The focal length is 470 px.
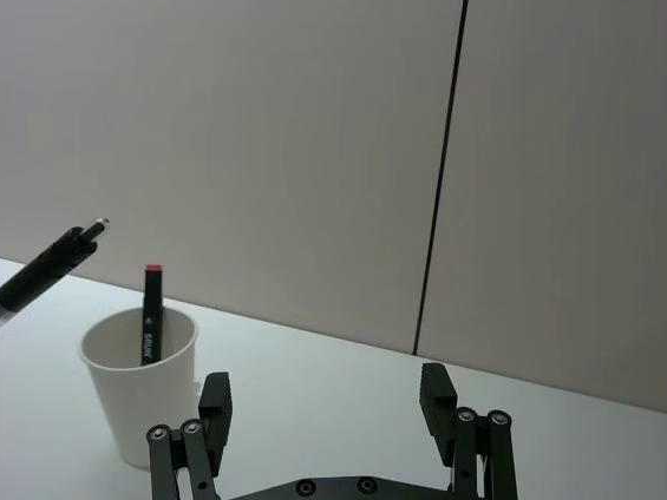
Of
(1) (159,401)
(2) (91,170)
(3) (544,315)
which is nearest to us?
(1) (159,401)

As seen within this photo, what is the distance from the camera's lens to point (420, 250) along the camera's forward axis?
48.5 cm

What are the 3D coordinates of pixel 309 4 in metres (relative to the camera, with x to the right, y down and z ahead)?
(-0.021, -0.220, 0.408)

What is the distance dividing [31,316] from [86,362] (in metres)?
0.279

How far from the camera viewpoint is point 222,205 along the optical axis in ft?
1.767

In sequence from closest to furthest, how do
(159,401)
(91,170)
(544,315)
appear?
(159,401) < (544,315) < (91,170)

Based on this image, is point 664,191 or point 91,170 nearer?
point 664,191

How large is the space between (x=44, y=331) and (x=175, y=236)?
193 mm

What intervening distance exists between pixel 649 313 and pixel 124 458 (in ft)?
1.662

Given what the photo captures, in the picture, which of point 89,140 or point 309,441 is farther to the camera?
point 89,140

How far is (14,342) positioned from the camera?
533 millimetres

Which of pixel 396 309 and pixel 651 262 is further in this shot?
pixel 396 309

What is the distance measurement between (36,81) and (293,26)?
12.94 inches

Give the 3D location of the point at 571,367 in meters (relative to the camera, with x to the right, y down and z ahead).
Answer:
(0.254, 0.125, 0.500)

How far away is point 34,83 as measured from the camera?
52.7 cm

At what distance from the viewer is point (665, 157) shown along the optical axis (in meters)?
0.381

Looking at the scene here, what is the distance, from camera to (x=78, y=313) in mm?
574

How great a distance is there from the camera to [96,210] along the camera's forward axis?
0.604 m

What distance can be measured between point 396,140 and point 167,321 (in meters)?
0.269

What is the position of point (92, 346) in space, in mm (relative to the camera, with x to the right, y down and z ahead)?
(-209, 84, 395)

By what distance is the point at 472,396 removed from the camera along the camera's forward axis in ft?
1.643

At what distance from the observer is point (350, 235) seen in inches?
19.84

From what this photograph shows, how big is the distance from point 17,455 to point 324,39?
470 mm
